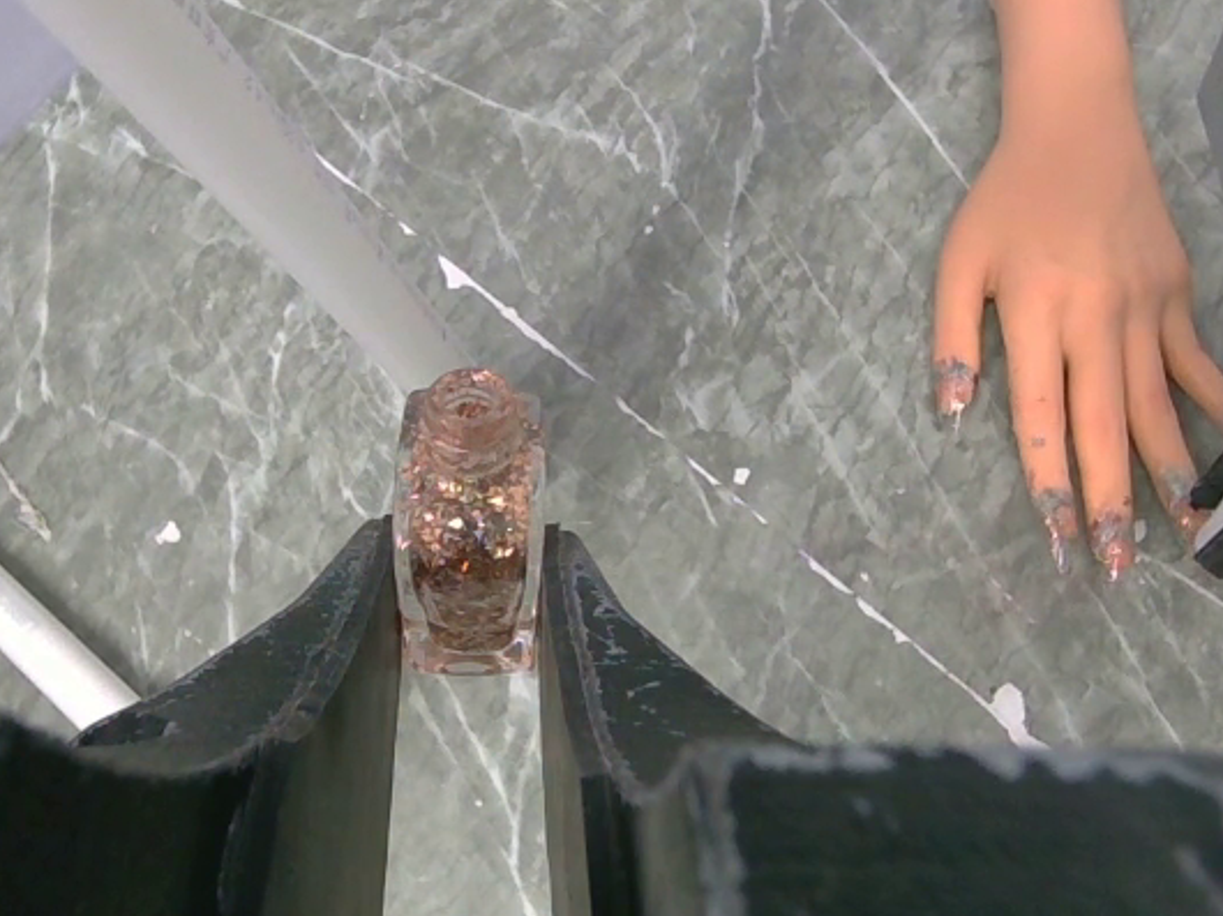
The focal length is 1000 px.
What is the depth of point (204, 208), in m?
0.517
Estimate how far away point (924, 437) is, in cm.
38.7
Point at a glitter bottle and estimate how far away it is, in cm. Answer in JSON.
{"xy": [471, 437], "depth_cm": 14.1}
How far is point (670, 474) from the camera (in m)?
0.408
